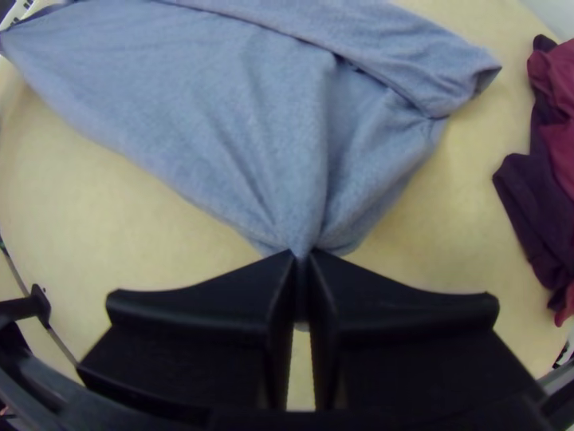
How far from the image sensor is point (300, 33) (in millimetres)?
204

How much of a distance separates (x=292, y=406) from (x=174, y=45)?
0.37 metres

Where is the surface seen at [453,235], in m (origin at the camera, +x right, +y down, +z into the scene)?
(0.141, 0.020, 0.204)

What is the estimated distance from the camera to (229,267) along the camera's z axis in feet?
0.73

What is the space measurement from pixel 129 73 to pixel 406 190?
29.3 centimetres

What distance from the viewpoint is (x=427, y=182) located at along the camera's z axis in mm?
207

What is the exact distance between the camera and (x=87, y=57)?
23.4cm

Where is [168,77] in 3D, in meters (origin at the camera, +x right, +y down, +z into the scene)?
(-0.115, -0.126, 0.217)

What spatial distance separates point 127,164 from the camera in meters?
0.23

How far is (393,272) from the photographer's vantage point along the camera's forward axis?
0.685 ft

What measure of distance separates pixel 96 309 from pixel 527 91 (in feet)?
1.76

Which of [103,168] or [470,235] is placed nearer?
[470,235]

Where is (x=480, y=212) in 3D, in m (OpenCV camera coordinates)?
(0.171, 0.002, 0.201)

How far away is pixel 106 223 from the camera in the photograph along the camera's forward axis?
236 millimetres

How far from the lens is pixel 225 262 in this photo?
0.22 m

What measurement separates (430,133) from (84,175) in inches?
13.72

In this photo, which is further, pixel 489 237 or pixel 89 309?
pixel 89 309

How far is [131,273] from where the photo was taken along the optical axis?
0.23m

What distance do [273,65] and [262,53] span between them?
1.9 cm

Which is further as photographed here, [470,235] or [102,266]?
[102,266]

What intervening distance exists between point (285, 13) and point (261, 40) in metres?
0.04
